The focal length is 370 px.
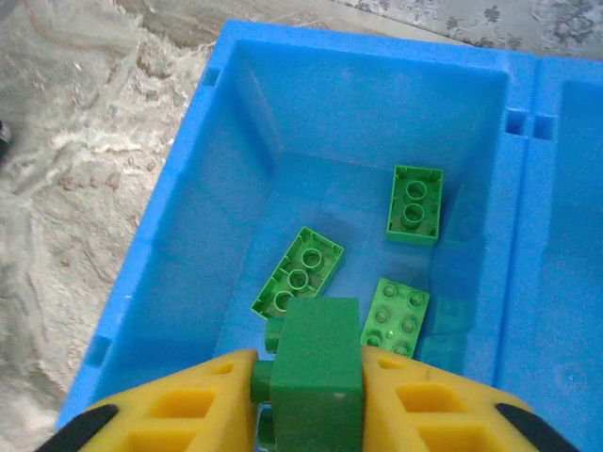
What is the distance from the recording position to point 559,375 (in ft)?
0.708

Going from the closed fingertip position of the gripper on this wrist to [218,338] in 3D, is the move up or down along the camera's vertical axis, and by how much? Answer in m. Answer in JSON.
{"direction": "down", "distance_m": 0.040}

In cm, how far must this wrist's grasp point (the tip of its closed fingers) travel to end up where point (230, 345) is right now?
16.7

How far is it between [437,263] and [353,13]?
24.2cm

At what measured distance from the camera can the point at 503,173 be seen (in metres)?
0.146

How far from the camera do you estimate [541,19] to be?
0.885 feet

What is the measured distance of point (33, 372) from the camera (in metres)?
0.264

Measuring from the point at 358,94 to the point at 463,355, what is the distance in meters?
0.141

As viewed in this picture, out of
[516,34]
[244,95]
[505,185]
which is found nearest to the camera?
[505,185]

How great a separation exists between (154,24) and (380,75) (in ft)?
0.917

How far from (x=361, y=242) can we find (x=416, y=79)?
114mm

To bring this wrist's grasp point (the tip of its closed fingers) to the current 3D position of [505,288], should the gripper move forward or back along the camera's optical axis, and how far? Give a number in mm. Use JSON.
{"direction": "forward", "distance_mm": 39}

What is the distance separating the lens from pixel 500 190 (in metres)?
0.144

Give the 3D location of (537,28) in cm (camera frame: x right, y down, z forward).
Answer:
(17.8, -15.0, 27.6)

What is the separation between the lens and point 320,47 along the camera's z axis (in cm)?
17.9

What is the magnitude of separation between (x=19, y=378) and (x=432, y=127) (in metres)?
0.330

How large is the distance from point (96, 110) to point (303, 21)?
0.673 ft

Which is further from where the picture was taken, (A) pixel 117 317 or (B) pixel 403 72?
(B) pixel 403 72

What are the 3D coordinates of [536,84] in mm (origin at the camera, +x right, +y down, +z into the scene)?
(100, -61, 156)

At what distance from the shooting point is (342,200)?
0.267 meters

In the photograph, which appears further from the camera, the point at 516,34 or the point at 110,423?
the point at 516,34

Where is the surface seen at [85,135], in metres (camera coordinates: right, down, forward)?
(-0.194, -0.081, 0.325)

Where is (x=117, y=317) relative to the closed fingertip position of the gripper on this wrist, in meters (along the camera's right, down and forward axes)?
(-0.077, 0.002, 0.056)

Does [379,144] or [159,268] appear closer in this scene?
[159,268]

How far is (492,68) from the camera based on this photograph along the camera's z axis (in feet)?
0.530

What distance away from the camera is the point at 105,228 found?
0.293 meters

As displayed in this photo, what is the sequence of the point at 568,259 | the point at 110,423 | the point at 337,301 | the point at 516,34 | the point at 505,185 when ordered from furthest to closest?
the point at 516,34, the point at 568,259, the point at 505,185, the point at 337,301, the point at 110,423
